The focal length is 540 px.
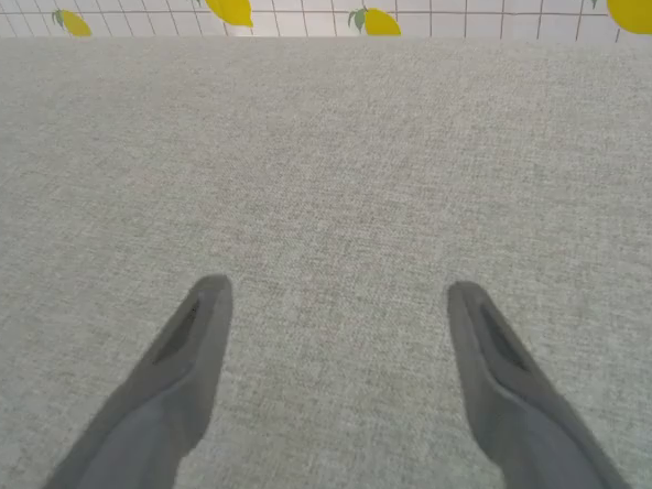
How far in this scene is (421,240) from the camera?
0.533ft

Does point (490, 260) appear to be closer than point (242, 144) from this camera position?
Yes

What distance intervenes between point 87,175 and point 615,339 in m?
0.191

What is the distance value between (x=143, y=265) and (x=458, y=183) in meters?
0.105

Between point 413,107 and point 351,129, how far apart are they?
0.096 feet

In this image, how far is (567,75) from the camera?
0.768 ft

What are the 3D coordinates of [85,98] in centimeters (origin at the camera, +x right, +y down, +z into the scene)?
(-12.2, -7.4, 27.4)

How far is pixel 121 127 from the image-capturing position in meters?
0.243

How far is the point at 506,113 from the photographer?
0.213 metres

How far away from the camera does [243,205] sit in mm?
186

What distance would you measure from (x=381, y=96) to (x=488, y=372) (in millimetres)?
172

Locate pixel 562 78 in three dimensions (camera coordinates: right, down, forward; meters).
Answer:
(0.102, -0.071, 0.233)

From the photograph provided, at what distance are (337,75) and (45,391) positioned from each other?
0.608ft

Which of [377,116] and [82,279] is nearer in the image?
[82,279]

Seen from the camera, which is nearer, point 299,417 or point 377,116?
point 299,417

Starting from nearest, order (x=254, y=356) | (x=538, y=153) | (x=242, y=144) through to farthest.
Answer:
1. (x=254, y=356)
2. (x=538, y=153)
3. (x=242, y=144)

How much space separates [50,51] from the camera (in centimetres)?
34.8

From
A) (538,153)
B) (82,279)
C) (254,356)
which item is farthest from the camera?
(538,153)

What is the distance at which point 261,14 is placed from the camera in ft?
2.809

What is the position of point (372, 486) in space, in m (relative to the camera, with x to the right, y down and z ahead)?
(0.010, 0.050, 0.112)

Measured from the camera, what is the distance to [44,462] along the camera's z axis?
12.5cm

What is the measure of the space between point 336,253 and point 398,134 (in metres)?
0.069

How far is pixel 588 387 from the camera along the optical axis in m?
0.123
